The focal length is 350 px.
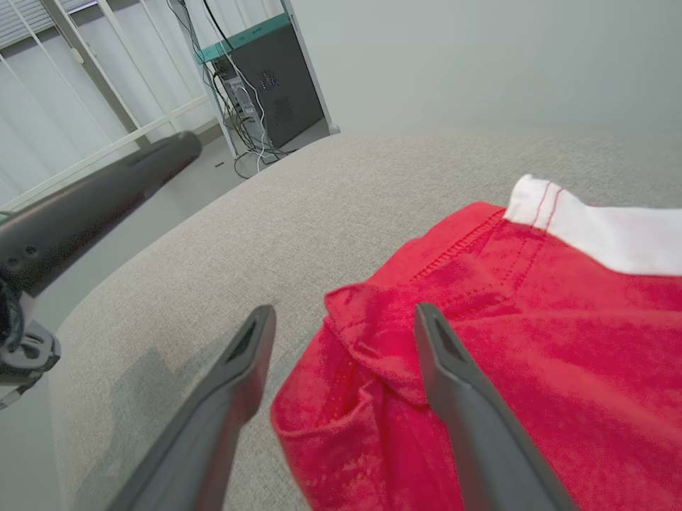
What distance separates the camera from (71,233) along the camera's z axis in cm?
11.0

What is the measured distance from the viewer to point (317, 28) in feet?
2.81

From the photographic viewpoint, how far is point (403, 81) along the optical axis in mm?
769

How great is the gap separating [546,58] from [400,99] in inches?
12.42

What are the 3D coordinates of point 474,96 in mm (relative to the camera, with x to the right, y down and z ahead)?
(249, -295, 673)

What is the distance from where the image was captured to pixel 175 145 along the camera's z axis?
0.13 m

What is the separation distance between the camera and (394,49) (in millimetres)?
730

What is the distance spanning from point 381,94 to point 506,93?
29.9 centimetres

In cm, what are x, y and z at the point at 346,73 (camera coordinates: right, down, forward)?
(1.2, -43.3, 86.5)

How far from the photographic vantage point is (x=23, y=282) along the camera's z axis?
10.5 centimetres

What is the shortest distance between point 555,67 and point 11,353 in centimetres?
69.2

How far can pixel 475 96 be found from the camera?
2.208 ft

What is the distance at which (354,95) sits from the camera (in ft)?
2.89

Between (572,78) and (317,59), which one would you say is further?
(317,59)

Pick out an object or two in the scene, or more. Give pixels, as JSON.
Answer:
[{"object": "garment", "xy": [562, 341]}]

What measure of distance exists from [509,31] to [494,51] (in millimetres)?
38
